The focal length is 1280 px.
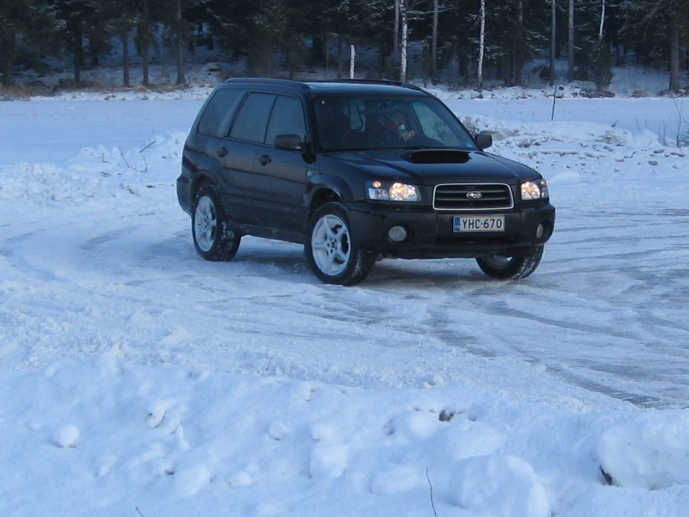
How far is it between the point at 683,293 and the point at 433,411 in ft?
17.4

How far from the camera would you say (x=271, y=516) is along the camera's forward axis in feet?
16.9

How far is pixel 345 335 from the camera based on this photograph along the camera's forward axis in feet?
30.0

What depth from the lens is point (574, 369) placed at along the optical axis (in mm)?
7871

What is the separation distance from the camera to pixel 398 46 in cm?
5095

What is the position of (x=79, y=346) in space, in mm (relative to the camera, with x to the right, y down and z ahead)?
(-1754, 580, 8657)

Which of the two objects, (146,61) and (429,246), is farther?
(146,61)

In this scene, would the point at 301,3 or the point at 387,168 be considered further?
the point at 301,3

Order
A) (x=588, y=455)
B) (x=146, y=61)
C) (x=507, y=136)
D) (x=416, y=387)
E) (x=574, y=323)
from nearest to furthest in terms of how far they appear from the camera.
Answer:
1. (x=588, y=455)
2. (x=416, y=387)
3. (x=574, y=323)
4. (x=507, y=136)
5. (x=146, y=61)

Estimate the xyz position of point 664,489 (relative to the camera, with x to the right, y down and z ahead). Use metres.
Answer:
(1.24, 0.89, 4.88)

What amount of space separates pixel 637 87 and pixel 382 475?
5590cm

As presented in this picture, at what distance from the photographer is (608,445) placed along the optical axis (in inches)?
199

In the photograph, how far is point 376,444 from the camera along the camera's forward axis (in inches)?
221

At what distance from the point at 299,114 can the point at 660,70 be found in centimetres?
5390

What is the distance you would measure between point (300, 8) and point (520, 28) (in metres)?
9.91

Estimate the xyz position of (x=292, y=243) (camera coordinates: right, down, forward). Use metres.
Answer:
(-0.54, -0.16, 13.38)

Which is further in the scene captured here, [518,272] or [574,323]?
[518,272]

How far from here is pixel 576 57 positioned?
60.7m

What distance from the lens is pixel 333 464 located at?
5490 mm

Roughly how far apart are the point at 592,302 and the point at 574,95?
43463 millimetres

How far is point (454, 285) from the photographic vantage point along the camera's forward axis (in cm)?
1158

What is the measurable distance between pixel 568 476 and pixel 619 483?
0.70 feet

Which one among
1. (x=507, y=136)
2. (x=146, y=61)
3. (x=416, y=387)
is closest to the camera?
(x=416, y=387)
